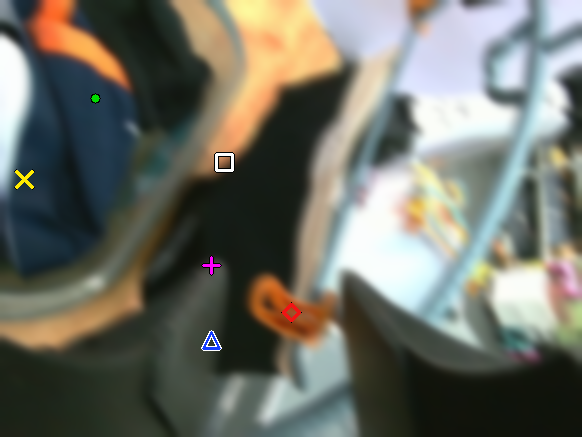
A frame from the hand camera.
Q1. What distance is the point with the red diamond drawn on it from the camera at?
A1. Maybe 149 mm.

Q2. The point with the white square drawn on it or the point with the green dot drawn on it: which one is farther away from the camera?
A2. Farther: the point with the white square drawn on it

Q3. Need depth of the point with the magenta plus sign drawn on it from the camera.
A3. Somewhere near 136 mm.

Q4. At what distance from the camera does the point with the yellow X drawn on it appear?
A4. About 241 mm from the camera.

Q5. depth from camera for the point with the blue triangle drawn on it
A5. About 121 mm.

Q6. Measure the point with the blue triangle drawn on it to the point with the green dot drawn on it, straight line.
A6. That's roughly 205 mm.

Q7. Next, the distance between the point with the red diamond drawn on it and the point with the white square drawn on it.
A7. Close to 354 mm.

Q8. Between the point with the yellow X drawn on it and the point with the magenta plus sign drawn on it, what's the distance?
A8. The distance is about 179 mm.

